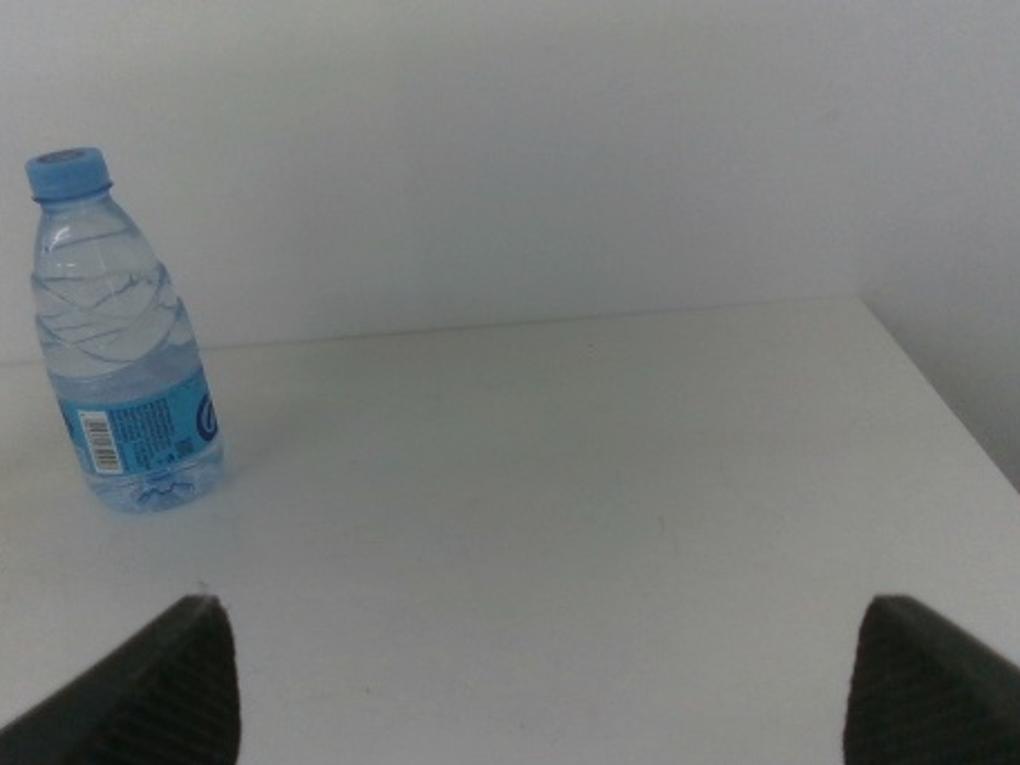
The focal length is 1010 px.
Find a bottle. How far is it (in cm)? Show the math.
Position in the image: (115, 325)
Edge pixels: (68, 150), (160, 508)
Size in pixels = √((160 − 68)² + (508 − 150)²) = 370 px
True size ≈ 16.5 cm
Depth = focal length × true size ÷ size in pixels = 1010 × 16.5 ÷ 370 = 45.0 cm
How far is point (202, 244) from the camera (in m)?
0.619
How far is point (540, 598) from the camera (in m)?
0.396
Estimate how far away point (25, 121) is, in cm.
58.4
